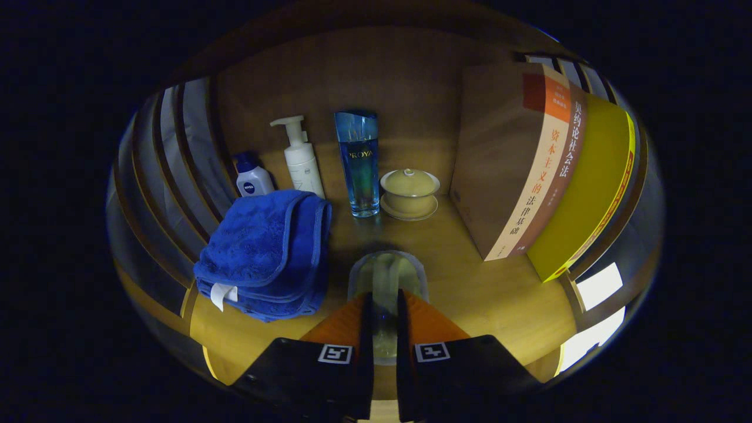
Is the saucer at 409,217 farther from the camera than the tall blue bottle at 359,164, or is it the other way around?
Answer: The saucer is the farther one.
How far off is the blue cap at 246,162 from whoever took this picture?
Answer: It's about 0.267 m away.
How wide do my fingers need to spread to hold the tall blue bottle at 359,164?
Answer: I'd put it at 0.049 m.
Which has more distance from the camera: the folded blue towel at 264,252 or the white pump bottle at 301,159?
Answer: It would be the white pump bottle.
If I'm looking through this camera, how far away is the wooden countertop at 469,294?
Answer: Approximately 0.196 m.
Quick check: how far is the saucer at 409,217 from the white pump bottle at 301,159?
Answer: 0.208 m or so.
